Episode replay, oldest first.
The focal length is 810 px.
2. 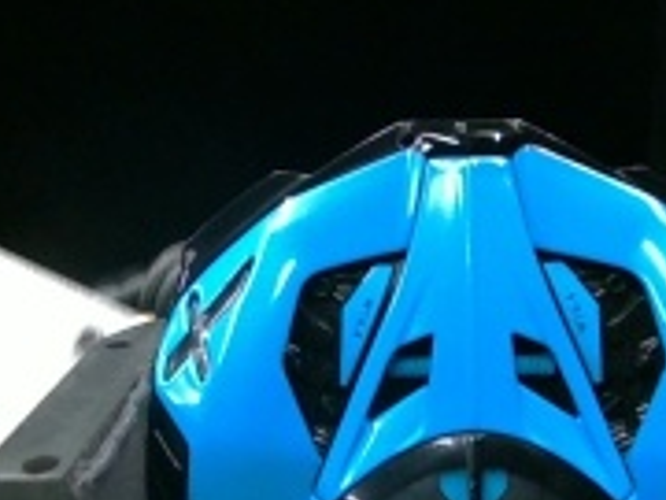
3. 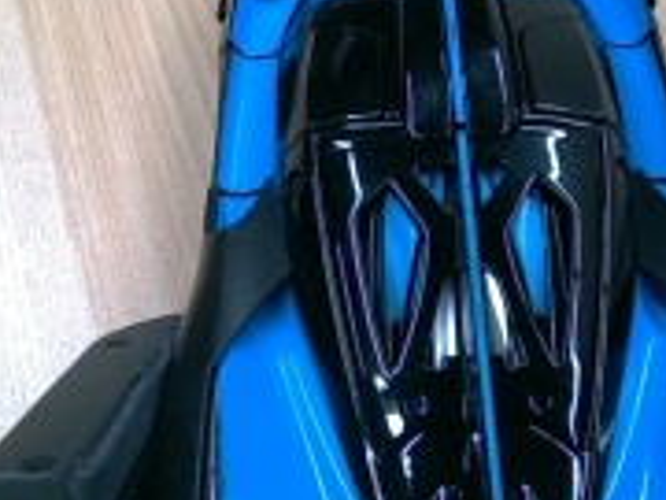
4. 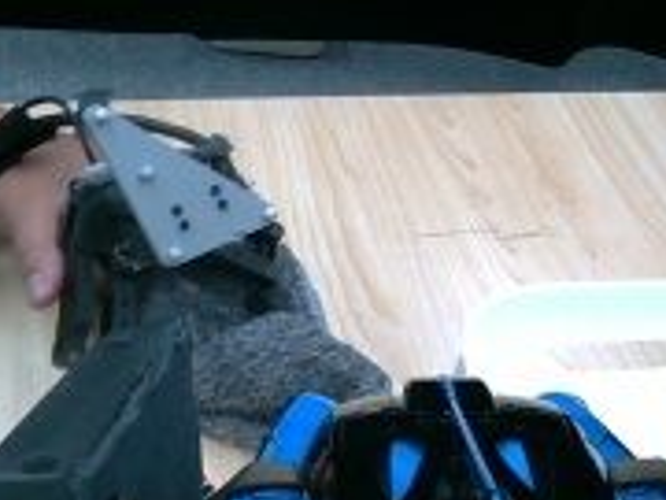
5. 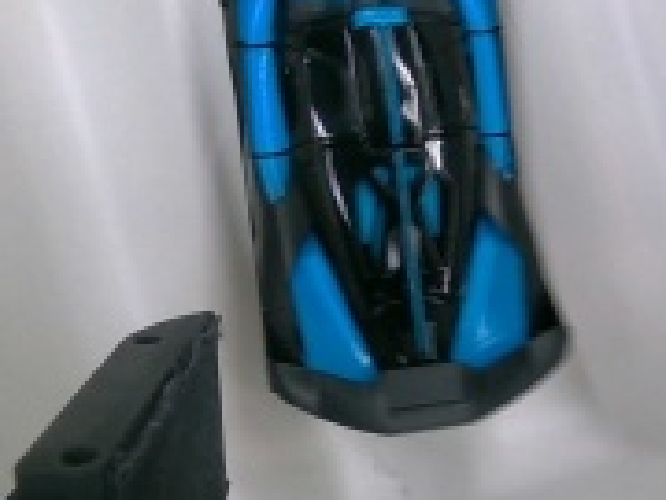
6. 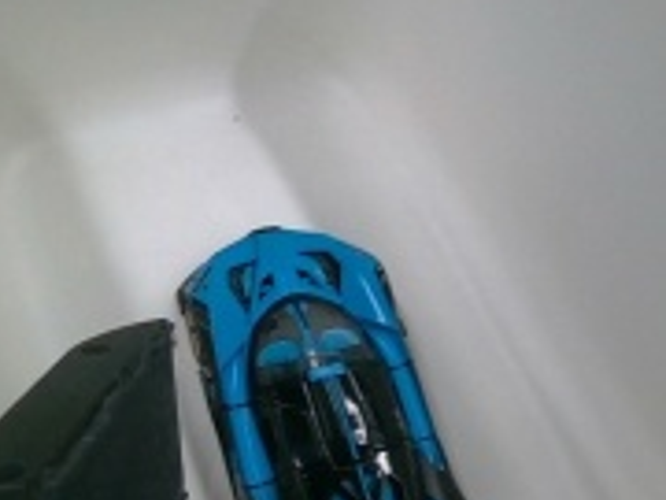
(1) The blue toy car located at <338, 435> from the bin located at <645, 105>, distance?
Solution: 0.12 m.
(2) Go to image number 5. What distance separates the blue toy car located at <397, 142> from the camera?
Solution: 0.18 m.
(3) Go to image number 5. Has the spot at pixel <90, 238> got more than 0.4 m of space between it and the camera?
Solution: No.
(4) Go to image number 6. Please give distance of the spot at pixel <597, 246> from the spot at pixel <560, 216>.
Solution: 0.02 m.
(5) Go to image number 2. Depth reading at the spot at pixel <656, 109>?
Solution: 1.20 m.
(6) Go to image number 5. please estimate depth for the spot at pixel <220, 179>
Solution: 0.22 m.
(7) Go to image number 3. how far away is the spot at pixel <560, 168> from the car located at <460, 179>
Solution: 0.01 m.
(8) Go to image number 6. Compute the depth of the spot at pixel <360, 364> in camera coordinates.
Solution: 0.23 m.
